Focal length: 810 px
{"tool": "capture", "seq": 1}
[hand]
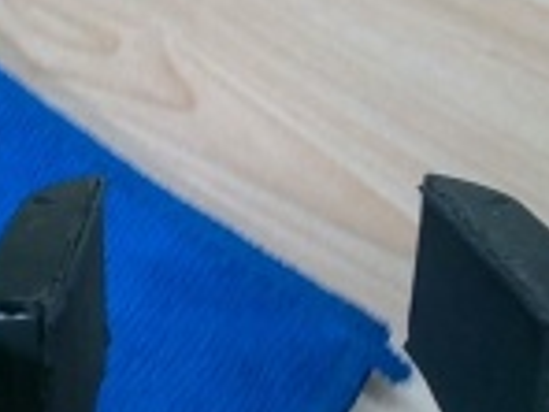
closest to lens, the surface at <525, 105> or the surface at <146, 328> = the surface at <146, 328>
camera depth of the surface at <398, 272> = 0.172 m
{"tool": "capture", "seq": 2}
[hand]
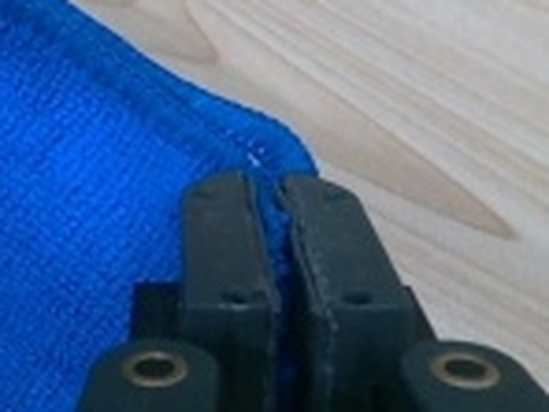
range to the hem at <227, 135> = 0.101 m
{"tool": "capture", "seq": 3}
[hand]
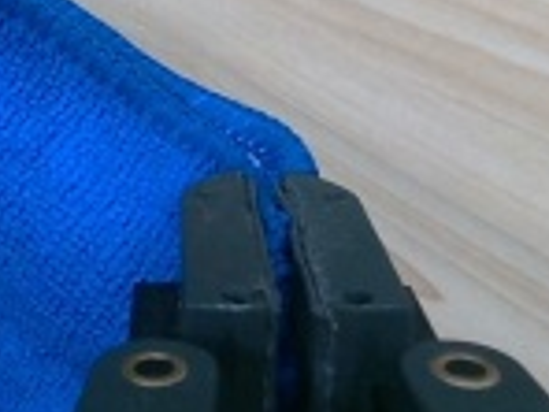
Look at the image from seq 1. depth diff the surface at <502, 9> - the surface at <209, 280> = 0.047 m
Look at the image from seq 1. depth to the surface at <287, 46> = 0.197 m
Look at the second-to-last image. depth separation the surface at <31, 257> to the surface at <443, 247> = 0.055 m
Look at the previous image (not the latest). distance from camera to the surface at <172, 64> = 0.177 m
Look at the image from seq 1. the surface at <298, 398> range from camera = 0.147 m
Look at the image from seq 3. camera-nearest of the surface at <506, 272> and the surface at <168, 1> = the surface at <506, 272>
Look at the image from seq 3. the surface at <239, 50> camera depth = 0.229 m
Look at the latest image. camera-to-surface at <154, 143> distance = 0.103 m
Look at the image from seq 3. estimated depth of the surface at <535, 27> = 0.238 m
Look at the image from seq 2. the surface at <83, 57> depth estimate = 0.109 m
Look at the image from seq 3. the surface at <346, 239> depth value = 0.087 m
